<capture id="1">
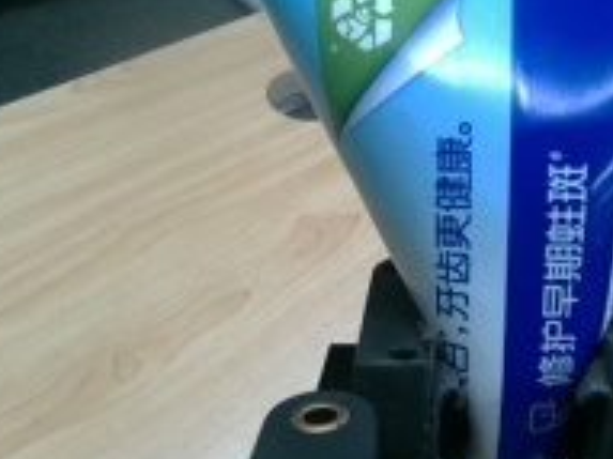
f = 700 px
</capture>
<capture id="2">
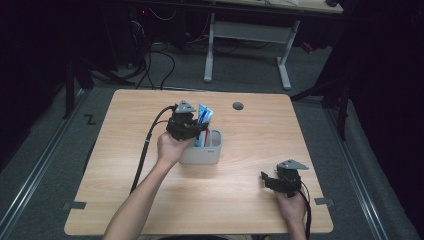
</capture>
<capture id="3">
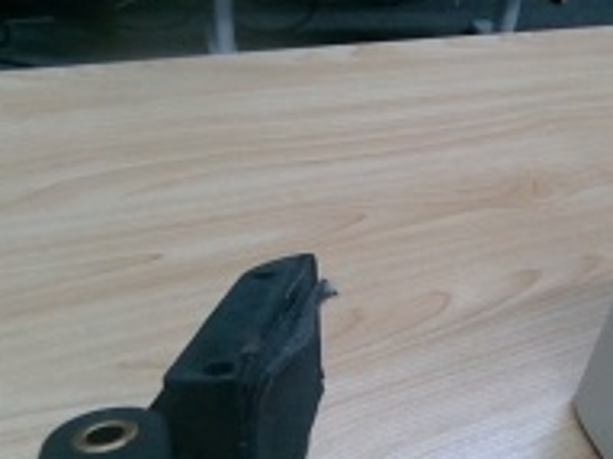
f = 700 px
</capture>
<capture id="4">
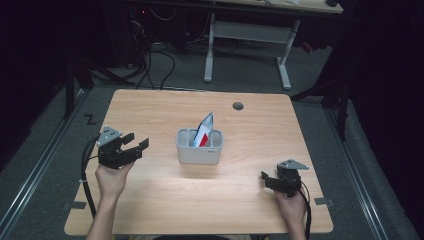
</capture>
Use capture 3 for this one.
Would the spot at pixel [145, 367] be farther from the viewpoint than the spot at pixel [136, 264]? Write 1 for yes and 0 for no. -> 0
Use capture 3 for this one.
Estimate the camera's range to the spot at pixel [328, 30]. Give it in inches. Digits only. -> 74.5
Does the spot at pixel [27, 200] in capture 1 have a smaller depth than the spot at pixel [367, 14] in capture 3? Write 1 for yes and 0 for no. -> 1
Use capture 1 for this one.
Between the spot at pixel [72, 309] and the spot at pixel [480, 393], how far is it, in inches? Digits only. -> 9.9
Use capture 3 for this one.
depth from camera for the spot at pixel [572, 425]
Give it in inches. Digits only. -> 10.3
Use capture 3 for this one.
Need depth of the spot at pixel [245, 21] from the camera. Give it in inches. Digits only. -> 74.9
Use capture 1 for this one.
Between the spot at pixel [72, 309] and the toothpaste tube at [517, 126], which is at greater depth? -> spot at pixel [72, 309]
